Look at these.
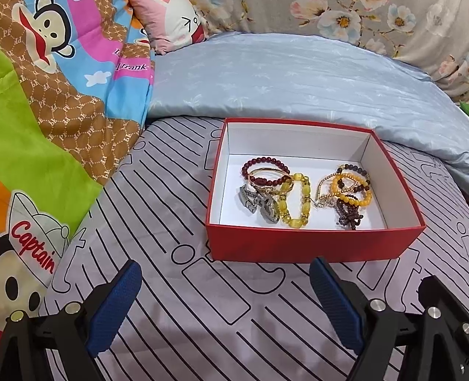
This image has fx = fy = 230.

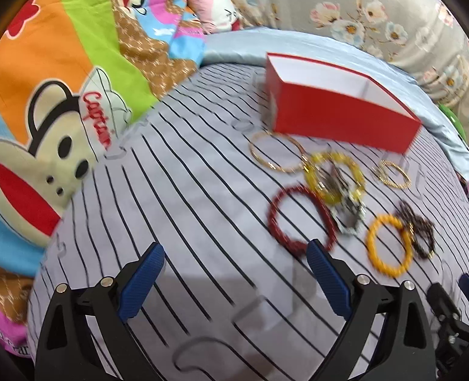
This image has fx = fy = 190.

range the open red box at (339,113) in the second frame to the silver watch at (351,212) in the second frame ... 4.4 inches.
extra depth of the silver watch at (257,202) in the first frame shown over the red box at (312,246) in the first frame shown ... 3.2 inches.
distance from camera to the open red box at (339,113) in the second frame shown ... 6.8 inches.
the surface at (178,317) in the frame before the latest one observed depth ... 7.4 inches.
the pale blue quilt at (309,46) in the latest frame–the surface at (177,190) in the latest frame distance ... 30.7 inches.
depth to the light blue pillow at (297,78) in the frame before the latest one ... 20.2 inches.
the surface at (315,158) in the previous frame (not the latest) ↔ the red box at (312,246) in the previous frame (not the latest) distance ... 7.5 inches.
